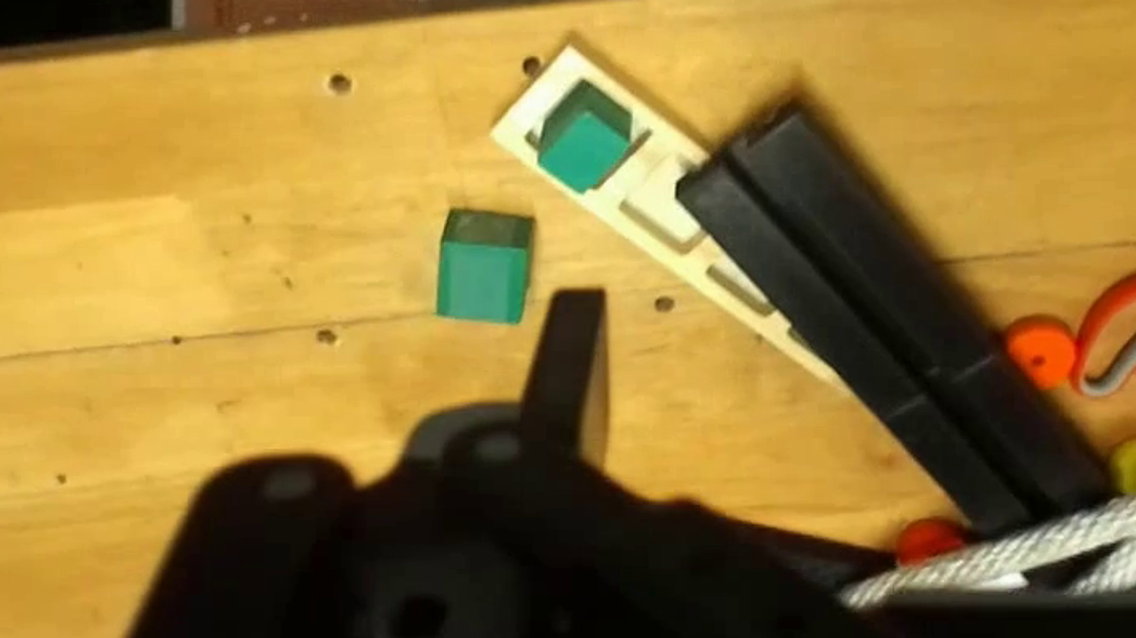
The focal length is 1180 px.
true width of the green cube at <582, 145>:
35 mm
the green cube at <582, 145> z distance from camera:
473 mm
